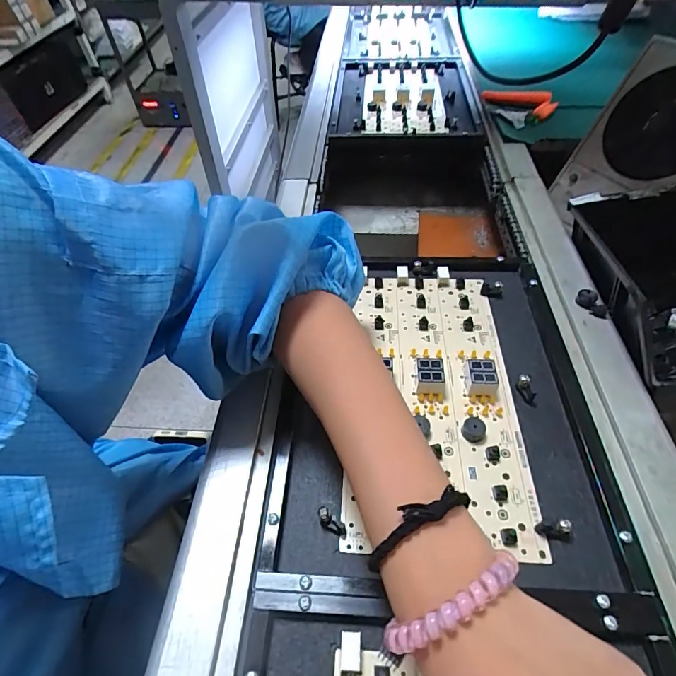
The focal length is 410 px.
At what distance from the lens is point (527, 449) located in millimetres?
303

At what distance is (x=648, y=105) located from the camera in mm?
452

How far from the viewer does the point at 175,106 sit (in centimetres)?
244.8

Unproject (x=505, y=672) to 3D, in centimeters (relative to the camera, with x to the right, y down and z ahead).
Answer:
(6.4, 12.7, 15.6)

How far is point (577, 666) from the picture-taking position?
158 mm

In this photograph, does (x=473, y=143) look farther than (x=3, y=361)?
Yes

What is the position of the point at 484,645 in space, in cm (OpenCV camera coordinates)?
(5.8, 12.1, 16.2)

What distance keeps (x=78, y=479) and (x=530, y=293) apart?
1.292ft

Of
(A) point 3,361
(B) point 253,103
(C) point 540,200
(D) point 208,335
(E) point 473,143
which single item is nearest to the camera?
(A) point 3,361

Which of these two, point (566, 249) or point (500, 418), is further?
point (566, 249)

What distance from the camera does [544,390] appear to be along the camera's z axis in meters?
0.329

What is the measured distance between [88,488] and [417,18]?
1204 mm

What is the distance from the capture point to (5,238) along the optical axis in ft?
0.613

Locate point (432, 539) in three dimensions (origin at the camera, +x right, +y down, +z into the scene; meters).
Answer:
(0.042, 0.090, 0.184)

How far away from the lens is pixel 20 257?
0.193 metres

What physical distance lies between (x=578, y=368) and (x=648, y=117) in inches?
12.65

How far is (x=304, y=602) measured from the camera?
0.237 meters

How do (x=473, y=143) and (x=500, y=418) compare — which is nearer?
(x=500, y=418)

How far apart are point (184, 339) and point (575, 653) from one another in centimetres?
23.3

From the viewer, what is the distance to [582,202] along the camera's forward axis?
0.450 metres

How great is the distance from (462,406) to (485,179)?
0.398 m

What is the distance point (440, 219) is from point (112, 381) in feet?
1.823

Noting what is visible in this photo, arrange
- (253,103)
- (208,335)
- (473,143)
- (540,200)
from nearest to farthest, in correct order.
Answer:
(208,335) → (540,200) → (473,143) → (253,103)
